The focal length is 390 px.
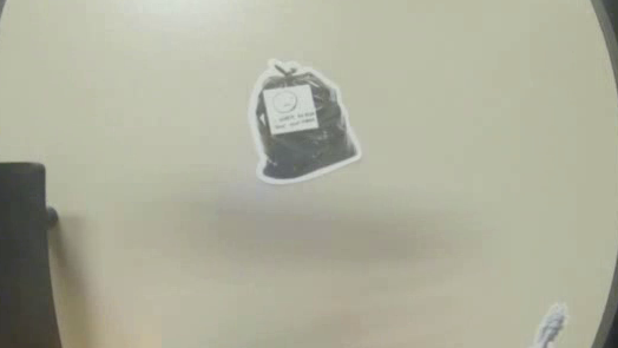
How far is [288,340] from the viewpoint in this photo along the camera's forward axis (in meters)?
0.152

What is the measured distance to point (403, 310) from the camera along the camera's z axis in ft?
0.528

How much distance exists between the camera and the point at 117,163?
14.7cm

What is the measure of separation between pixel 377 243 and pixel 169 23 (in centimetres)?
14.6

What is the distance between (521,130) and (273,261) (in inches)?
5.82

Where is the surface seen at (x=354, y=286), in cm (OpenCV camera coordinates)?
(2.0, 5.4, 15.8)

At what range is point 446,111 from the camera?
17.4 centimetres

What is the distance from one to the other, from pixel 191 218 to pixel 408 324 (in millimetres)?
111

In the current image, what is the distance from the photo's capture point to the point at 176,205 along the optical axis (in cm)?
14.9

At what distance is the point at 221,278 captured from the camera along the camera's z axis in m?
0.150

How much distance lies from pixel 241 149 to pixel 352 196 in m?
0.051

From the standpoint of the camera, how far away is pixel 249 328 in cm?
14.9

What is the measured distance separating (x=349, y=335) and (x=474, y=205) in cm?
9.0

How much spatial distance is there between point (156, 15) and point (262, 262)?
0.447 feet

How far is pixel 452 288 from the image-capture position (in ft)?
0.545

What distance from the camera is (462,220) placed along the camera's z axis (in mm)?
170

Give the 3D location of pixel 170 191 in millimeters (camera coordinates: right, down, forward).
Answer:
(-56, 8, 149)

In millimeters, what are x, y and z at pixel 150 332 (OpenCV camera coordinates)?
(-67, 77, 142)
